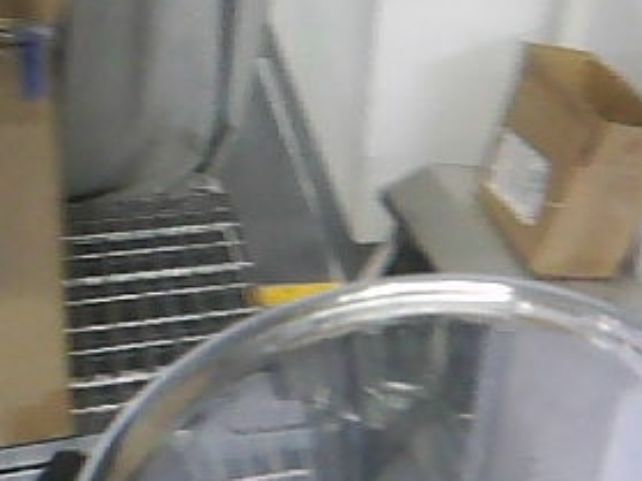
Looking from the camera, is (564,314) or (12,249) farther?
(12,249)

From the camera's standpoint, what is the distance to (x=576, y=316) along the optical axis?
4.43 inches

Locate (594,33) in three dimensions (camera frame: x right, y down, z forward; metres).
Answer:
(0.393, -0.300, 1.602)

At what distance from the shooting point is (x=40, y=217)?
4.699 ft

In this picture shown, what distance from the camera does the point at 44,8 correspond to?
1290 millimetres

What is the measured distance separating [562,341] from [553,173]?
1.32 meters

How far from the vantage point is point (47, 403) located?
1.56 meters

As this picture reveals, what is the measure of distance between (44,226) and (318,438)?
135.2cm

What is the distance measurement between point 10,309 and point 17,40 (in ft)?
1.25

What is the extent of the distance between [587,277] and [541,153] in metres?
0.17

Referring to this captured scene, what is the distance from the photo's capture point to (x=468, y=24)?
177.0 cm

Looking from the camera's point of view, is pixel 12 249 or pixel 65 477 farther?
pixel 12 249

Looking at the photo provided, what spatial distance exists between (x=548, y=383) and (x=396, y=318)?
17mm

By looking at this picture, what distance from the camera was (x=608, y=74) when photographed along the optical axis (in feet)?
4.84

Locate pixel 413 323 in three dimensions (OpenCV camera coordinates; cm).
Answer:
(0.9, 0.8, 11.6)

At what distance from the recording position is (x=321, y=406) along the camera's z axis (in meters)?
0.12

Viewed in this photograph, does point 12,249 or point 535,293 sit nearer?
point 535,293

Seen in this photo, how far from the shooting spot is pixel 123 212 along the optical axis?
1.59 metres

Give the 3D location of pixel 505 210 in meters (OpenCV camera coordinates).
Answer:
(0.247, -0.041, 1.513)

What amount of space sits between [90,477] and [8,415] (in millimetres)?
1517

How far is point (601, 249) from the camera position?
4.637 feet
